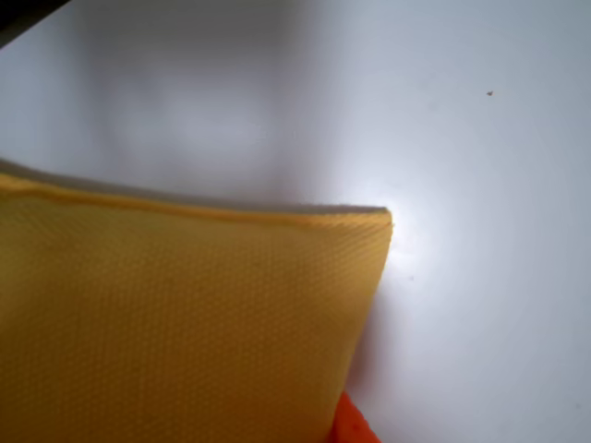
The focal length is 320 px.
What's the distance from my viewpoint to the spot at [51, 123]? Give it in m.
Close to 0.091 m.

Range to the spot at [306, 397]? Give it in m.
It's roughly 0.090 m from the lens.

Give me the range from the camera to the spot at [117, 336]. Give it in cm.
I'd say 8.5 cm.

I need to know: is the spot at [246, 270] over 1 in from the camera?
yes

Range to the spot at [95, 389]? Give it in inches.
Maybe 3.3 in.

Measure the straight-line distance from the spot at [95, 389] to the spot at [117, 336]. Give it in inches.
Roughly 0.6 in in a straight line.

